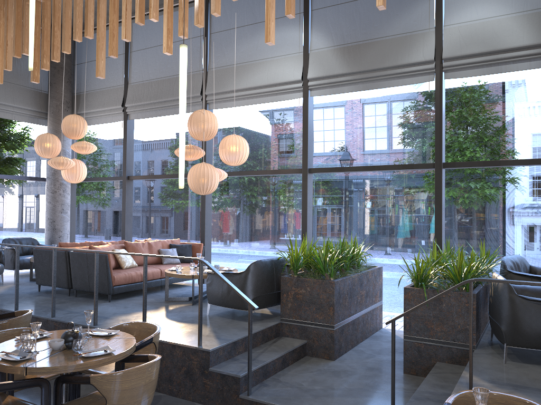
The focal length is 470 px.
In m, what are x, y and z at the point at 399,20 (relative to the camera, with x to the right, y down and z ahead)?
(1.89, -2.67, 6.87)

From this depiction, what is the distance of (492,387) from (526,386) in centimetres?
28

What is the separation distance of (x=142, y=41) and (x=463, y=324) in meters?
8.02

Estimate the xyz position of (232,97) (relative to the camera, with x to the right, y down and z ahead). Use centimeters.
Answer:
(-68, -186, 833)

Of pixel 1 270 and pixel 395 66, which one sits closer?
pixel 395 66

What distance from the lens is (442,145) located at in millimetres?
6500

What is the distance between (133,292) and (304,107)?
4.07 m

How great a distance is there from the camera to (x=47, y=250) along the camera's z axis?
7.27 meters

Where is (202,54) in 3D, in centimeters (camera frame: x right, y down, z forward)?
(-127, -276, 872)

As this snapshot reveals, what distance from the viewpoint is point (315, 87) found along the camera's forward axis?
7.50m

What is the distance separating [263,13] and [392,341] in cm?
628

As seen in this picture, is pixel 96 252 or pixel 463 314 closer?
pixel 463 314

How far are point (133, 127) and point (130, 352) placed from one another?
6.89m

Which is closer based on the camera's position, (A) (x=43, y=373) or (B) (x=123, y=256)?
(A) (x=43, y=373)

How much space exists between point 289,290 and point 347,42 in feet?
13.2

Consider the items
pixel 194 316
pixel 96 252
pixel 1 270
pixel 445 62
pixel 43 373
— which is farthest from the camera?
pixel 1 270

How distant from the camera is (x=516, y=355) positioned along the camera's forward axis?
14.4ft

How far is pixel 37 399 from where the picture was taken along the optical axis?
15.0 ft

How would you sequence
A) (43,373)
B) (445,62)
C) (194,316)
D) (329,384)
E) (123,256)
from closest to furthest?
(43,373), (329,384), (194,316), (445,62), (123,256)

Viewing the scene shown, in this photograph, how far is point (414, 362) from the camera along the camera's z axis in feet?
15.9

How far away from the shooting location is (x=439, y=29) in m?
6.55

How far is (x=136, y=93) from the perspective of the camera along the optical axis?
31.3ft

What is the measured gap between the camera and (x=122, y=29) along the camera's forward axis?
5.79 meters
